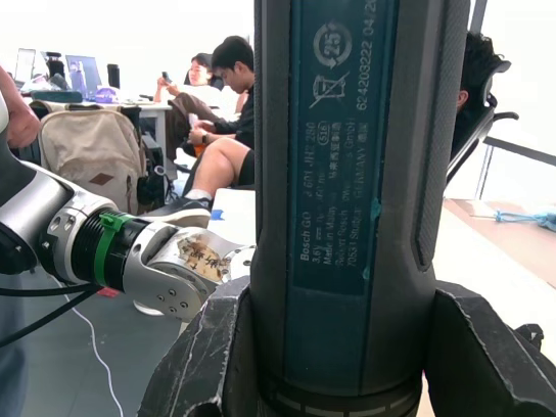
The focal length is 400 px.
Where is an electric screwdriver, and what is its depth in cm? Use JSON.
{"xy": [355, 118], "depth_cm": 6.2}
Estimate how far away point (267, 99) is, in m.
0.065
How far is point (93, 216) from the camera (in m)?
0.275
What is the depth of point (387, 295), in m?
0.071
